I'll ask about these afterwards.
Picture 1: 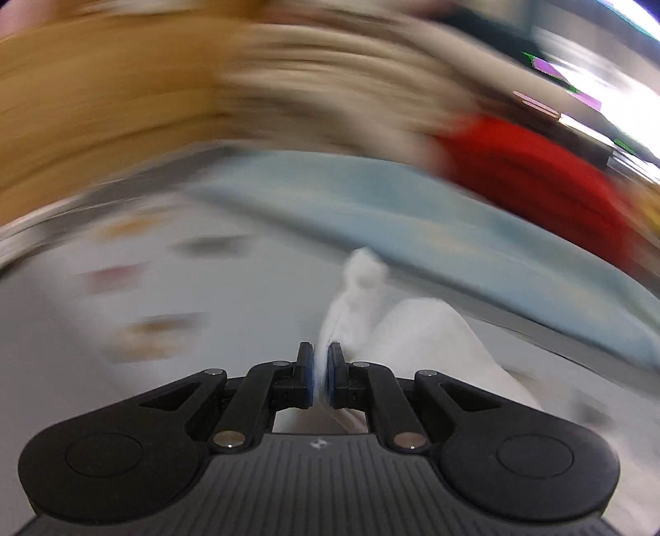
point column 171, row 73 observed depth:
53.7 cm
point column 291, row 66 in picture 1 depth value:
65.5 cm
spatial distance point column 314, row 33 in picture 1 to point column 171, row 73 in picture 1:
36.1 cm
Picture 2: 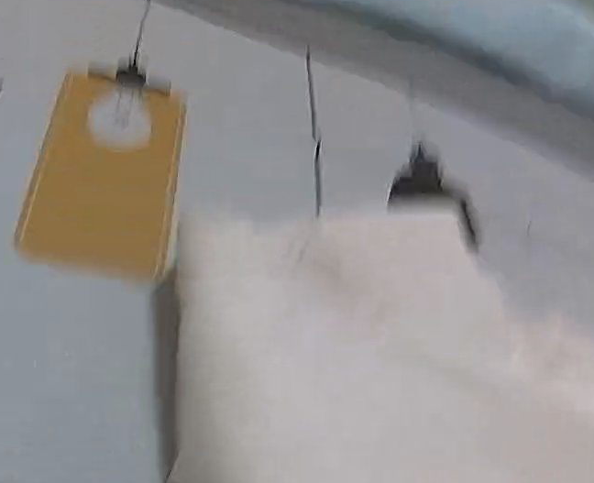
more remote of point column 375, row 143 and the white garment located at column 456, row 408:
point column 375, row 143
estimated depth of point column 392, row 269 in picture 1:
44.4 cm
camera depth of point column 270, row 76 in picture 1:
66.8 cm
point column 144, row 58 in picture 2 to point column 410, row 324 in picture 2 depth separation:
4.8 cm
